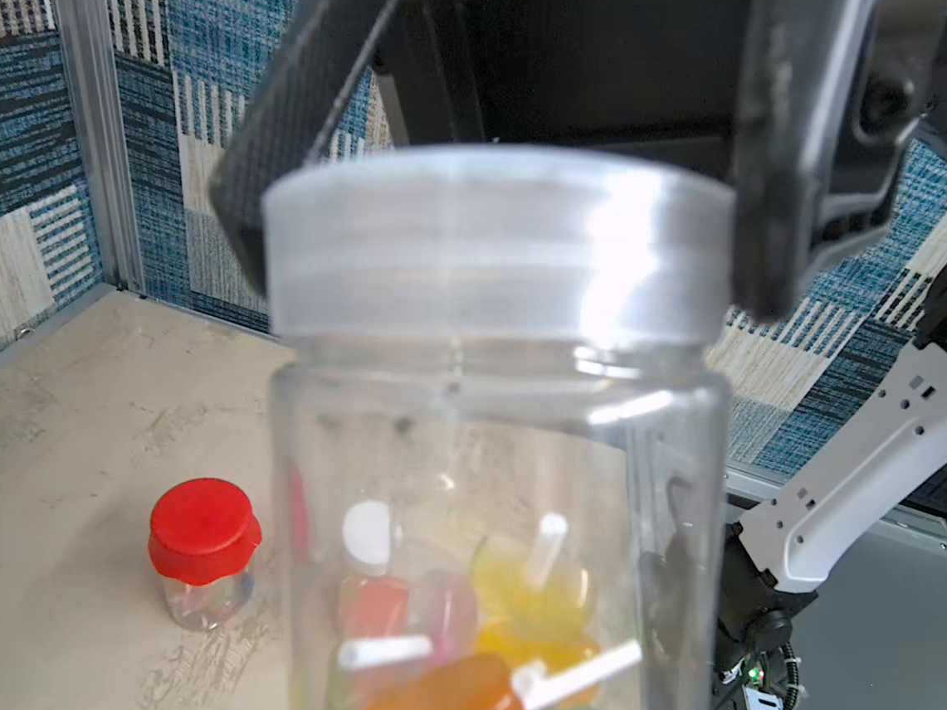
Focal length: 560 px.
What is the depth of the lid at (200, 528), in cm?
39.0
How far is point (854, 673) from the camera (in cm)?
58.2
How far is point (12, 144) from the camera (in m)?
0.55
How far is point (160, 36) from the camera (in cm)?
57.2
